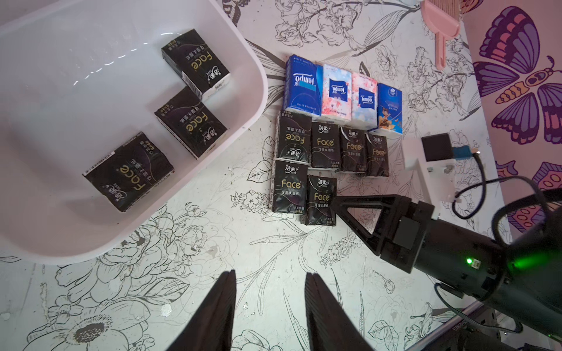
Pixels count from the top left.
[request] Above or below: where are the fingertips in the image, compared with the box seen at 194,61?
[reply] below
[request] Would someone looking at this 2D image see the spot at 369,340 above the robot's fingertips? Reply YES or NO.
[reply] NO
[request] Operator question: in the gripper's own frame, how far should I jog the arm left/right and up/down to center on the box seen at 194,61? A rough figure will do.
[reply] 0.09 m left and 0.09 m up
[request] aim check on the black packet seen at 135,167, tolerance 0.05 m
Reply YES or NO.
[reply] NO
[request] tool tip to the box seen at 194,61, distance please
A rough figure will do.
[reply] 0.23 m
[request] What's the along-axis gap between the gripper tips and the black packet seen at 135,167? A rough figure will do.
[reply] 0.11 m
